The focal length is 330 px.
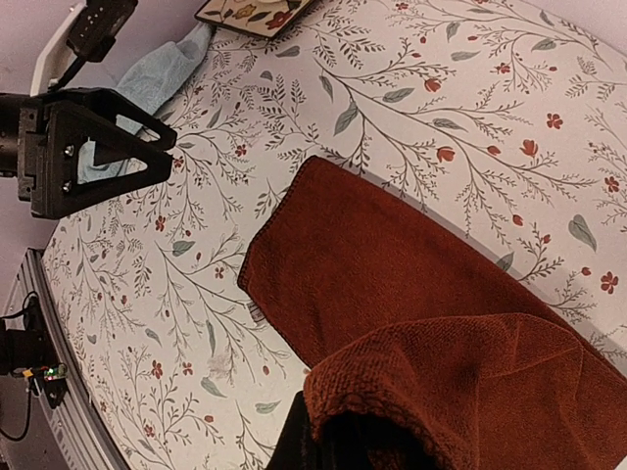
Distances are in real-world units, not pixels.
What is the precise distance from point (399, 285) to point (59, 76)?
11.37 inches

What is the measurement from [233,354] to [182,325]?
0.068 m

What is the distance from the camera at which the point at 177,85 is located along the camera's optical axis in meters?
0.387

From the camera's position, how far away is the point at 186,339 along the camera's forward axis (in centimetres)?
30.5

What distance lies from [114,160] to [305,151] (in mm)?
174

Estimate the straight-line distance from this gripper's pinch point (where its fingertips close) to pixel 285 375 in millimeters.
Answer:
181

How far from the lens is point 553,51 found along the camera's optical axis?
23.8cm

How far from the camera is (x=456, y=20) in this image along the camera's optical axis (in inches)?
11.20

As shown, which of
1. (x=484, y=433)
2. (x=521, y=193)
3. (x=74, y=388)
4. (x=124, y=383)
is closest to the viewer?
(x=484, y=433)

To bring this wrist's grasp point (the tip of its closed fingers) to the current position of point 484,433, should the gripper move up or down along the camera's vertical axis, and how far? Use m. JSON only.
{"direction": "down", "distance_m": 0.075}

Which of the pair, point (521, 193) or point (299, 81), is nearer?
point (521, 193)

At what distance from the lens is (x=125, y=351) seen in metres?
0.332

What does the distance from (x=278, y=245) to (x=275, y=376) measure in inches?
4.42

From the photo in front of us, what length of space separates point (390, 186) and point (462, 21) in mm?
210

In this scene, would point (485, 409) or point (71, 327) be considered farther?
point (71, 327)

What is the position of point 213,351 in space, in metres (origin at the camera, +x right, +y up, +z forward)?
(-0.096, -0.111, 0.291)

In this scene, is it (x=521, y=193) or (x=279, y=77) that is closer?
(x=521, y=193)

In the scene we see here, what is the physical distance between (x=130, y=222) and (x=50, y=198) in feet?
0.817

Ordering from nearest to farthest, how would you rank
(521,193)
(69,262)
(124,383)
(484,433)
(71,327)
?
(484,433), (521,193), (124,383), (71,327), (69,262)

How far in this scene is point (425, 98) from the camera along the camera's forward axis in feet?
0.906

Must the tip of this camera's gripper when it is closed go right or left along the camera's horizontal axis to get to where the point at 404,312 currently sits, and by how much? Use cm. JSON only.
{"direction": "right", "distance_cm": 6.3}

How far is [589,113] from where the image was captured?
0.215 meters

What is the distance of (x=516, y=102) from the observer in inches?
9.58

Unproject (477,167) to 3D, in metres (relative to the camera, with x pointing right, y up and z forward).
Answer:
(0.131, 0.052, 0.245)

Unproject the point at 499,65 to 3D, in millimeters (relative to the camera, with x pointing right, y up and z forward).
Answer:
(175, 159, 257)

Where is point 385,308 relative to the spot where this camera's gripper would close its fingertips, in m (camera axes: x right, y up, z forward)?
(0.050, -0.004, 0.145)

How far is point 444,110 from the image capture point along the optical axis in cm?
26.7
